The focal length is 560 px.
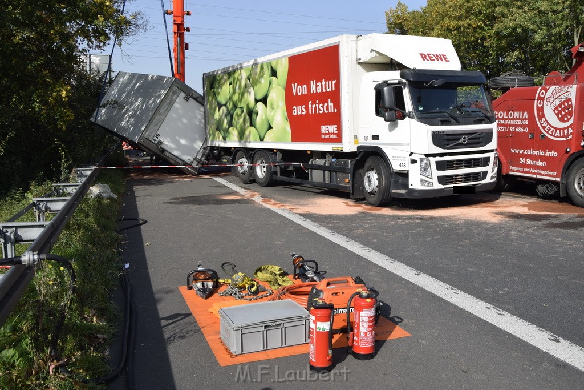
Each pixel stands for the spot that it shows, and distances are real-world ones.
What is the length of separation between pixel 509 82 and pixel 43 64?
11.7 metres

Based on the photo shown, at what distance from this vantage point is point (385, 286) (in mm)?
6500

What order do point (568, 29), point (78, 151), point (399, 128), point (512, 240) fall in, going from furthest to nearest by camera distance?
point (568, 29) → point (78, 151) → point (399, 128) → point (512, 240)

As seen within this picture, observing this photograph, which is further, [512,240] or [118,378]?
[512,240]

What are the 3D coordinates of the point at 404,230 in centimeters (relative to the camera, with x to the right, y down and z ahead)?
(194, 61, 974)

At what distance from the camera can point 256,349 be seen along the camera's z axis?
4.70 m

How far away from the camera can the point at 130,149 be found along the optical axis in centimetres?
3831

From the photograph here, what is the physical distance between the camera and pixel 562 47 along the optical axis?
2317 centimetres

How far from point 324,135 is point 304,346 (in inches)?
357

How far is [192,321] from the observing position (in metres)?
5.50

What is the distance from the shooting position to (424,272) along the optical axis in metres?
7.07

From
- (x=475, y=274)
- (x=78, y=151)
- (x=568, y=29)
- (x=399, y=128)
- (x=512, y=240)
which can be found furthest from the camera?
(x=568, y=29)

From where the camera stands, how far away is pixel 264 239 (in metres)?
9.27

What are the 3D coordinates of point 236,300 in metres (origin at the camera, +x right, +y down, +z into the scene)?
(-0.60, 1.14, 6.07)

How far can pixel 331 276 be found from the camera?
6.95 m

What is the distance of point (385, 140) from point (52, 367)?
920 cm

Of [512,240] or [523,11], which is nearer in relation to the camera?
[512,240]

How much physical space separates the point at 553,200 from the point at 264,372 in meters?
10.6

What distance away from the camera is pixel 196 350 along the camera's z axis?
189 inches

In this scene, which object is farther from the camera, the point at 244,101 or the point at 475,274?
the point at 244,101

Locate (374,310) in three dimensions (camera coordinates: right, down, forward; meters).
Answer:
(0.67, 0.93, 4.54)

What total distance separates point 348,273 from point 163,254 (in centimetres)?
289

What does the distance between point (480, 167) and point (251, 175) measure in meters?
7.78
